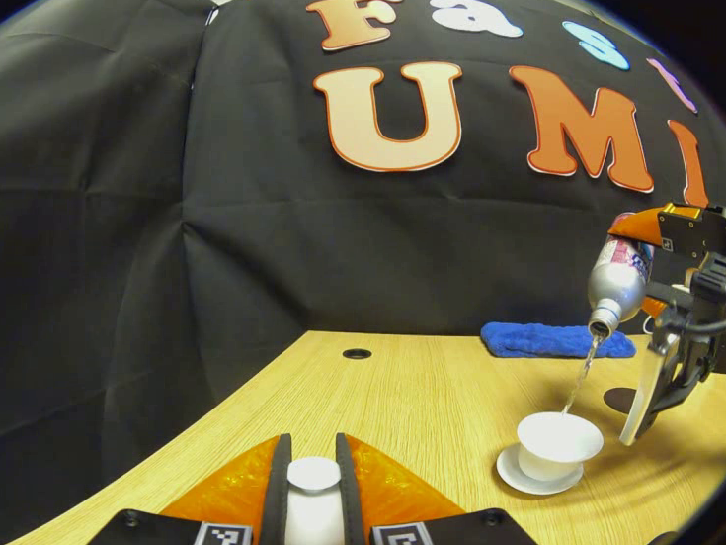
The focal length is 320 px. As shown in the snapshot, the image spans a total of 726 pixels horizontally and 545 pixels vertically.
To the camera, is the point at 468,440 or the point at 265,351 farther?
the point at 265,351

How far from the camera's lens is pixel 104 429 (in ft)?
1.05

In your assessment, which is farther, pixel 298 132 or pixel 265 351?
pixel 265 351

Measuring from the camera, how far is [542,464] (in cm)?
18.2

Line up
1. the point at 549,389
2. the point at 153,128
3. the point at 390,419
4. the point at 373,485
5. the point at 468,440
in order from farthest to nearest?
the point at 153,128, the point at 549,389, the point at 390,419, the point at 468,440, the point at 373,485

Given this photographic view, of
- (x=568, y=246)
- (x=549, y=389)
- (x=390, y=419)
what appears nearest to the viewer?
(x=390, y=419)

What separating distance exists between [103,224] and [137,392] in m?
0.35

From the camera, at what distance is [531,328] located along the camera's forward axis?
60.6cm

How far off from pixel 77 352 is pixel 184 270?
33.1 centimetres

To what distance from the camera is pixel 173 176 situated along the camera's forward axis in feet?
1.86

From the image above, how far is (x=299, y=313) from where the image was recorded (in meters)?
0.71

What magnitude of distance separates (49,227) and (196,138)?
0.44m

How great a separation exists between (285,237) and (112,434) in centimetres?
56.6

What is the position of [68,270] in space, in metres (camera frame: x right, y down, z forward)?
(-0.420, -0.020, 0.310)

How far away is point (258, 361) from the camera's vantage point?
705 mm

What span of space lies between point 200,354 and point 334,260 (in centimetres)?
40.8

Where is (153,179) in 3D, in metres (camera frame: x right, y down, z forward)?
(-0.401, -0.227, 0.504)

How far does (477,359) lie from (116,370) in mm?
656

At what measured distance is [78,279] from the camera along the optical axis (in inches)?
12.93

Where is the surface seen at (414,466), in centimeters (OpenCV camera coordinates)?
(5.9, 20.5, 24.7)

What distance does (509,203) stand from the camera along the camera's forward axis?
59.3cm

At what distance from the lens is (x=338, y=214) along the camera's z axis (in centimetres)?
66.0
